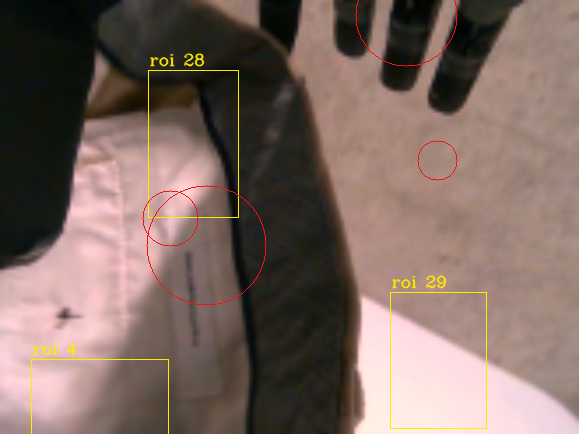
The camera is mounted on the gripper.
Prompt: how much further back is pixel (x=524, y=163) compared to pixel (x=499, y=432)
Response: around 9.8 cm

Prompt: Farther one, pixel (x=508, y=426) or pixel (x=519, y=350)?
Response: pixel (x=519, y=350)

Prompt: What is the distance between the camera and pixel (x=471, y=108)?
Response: around 56.3 cm

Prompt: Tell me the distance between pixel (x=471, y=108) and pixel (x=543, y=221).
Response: around 17.6 cm

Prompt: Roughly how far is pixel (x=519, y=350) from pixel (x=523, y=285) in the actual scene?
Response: around 9.6 cm

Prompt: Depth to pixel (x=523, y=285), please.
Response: around 59.1 cm

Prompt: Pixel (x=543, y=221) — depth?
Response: around 56.9 cm

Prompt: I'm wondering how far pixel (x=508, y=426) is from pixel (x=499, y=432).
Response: around 2.8 cm

